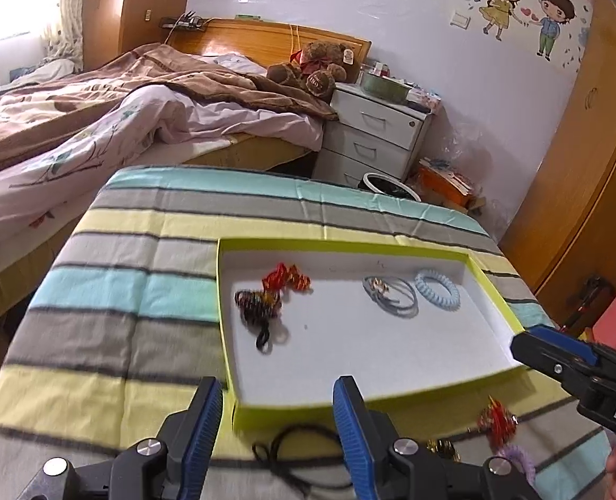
Can you tell how much farther the camera is from the spot at pixel column 74, row 70 than from the spot at pixel column 488, row 367? A rough figure will do. It's 151 centimetres farther away.
Work out how far the spot at pixel column 488, row 367 is from the spot at pixel column 74, row 70. A rough figure will do. About 291 centimetres apart.
I want to know how far the spot at pixel column 257, row 471 is from the spot at pixel column 286, row 468. A rough figure will do. Around 2 centimetres.
